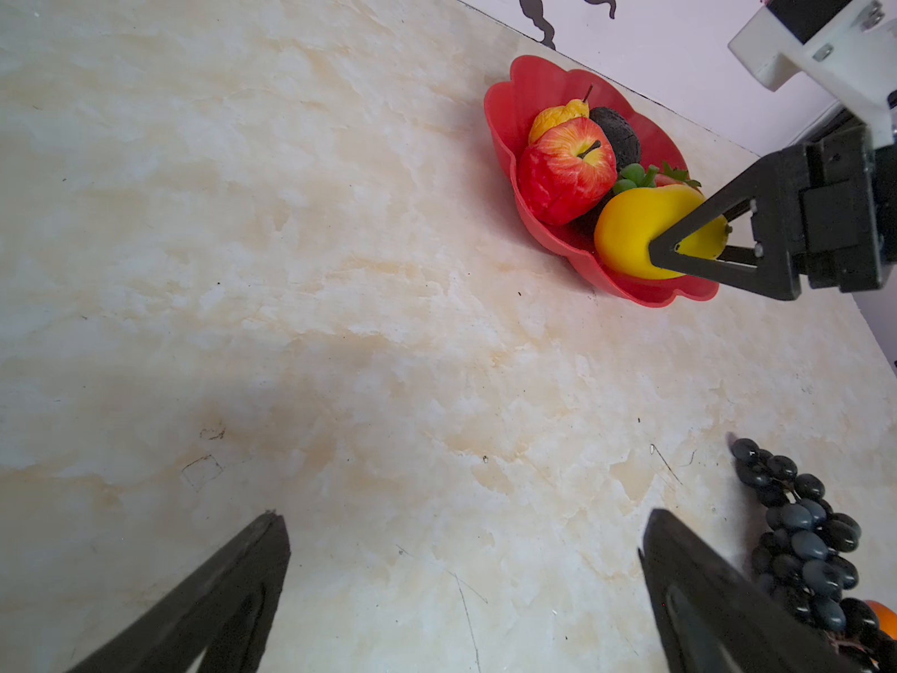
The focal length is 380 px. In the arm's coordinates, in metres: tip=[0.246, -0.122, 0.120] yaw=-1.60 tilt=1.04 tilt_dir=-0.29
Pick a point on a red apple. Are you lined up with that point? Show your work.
Red apple: at (569, 164)
Spot straight below the gripper: (370, 543)
Gap right in the picture ≈ 0.103 m
Gap up in the picture ≈ 0.225 m
Picture right, in the arm's axes = (cos(yaw), sin(yaw)) = (cos(-1.60), sin(-1.60)) = (-0.029, -1.000)
Picture up, in the arm's axes = (-sin(yaw), cos(yaw)) = (1.000, -0.029)
Move = gap right × picture right + gap up × picture up = 0.103 × (-0.029, -1.000) + 0.225 × (1.000, -0.029) = (0.222, -0.110) m
Goal = tip + move = (0.246, -0.122) + (0.222, -0.110) = (0.468, -0.232) m
Distance to move = √(0.222² + (-0.110)²) = 0.248 m
Lined up (within 0.02 m)? 0.248 ≥ 0.02, so no
